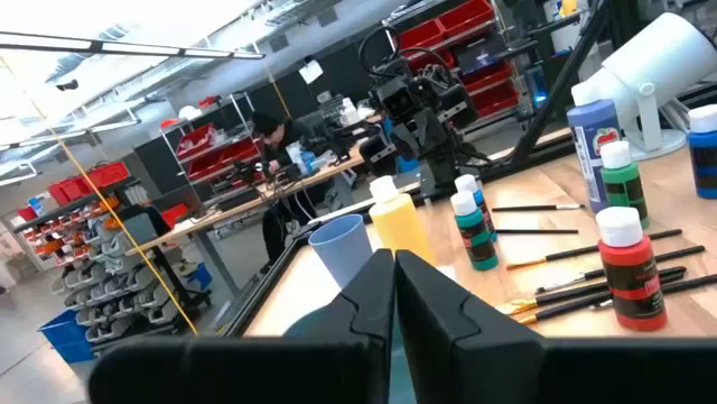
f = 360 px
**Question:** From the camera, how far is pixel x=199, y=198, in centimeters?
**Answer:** The depth is 290.7 cm.

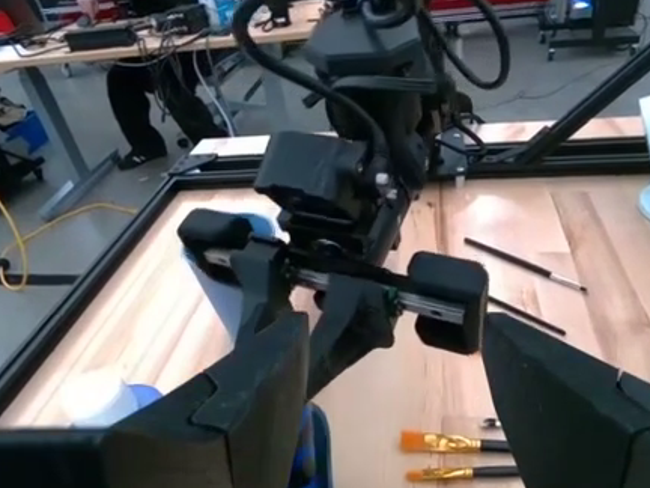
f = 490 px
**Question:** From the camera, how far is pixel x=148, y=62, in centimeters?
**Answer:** The depth is 205.4 cm.

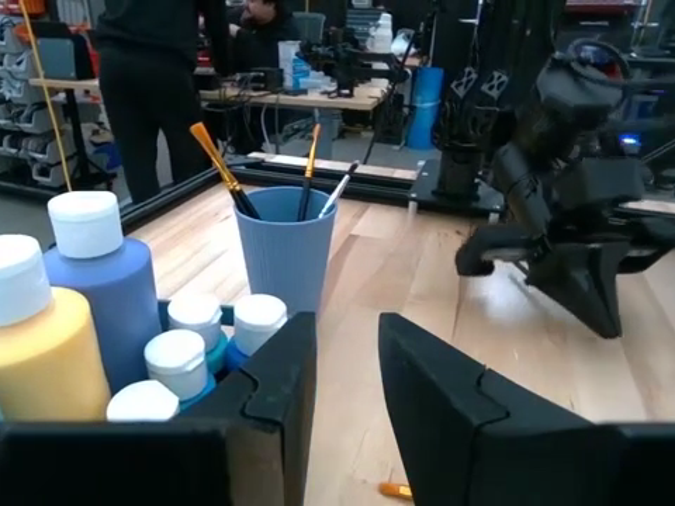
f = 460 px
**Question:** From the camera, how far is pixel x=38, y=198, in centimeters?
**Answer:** The depth is 283.0 cm.

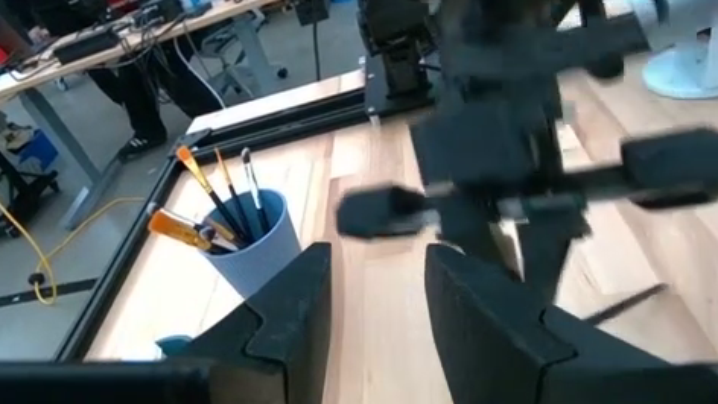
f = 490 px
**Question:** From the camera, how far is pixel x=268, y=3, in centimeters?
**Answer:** The depth is 184.8 cm.

